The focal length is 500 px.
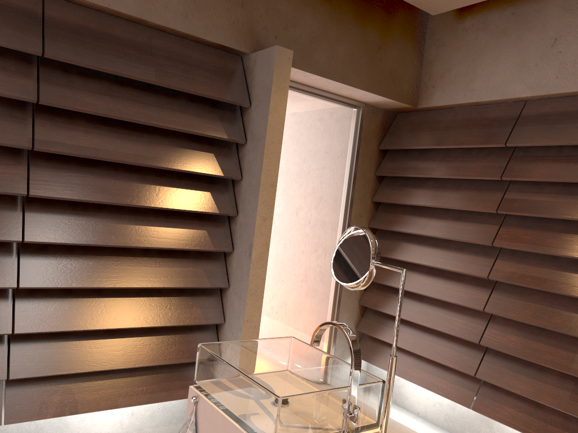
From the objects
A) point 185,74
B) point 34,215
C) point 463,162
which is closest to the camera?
point 34,215

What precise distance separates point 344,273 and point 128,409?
5.52 ft

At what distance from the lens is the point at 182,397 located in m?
2.51

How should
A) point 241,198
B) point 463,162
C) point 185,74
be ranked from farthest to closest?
point 463,162 → point 241,198 → point 185,74

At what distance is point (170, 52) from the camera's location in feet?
7.92

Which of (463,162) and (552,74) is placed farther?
(463,162)

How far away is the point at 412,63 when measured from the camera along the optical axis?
3.38 metres

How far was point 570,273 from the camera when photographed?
2.54 meters

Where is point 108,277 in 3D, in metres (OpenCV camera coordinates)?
(-0.81, 0.27, 2.26)

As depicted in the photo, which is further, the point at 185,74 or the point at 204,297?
the point at 204,297

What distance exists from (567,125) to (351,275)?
187 centimetres

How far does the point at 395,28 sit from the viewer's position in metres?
3.26

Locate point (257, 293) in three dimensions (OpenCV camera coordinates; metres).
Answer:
(-0.16, 0.39, 2.51)

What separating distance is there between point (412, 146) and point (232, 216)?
1.40 meters

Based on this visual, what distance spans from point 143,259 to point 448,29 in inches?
95.8

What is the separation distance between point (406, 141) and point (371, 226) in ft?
2.11

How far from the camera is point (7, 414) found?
2065 millimetres

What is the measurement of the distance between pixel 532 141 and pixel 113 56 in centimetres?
216

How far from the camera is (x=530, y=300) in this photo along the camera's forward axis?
106 inches

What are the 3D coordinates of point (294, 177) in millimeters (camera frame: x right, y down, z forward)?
(38, -254, 3240)

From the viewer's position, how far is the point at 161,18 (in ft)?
7.71

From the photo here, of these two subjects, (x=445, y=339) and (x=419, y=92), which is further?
(x=419, y=92)

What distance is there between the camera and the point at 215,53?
260 centimetres
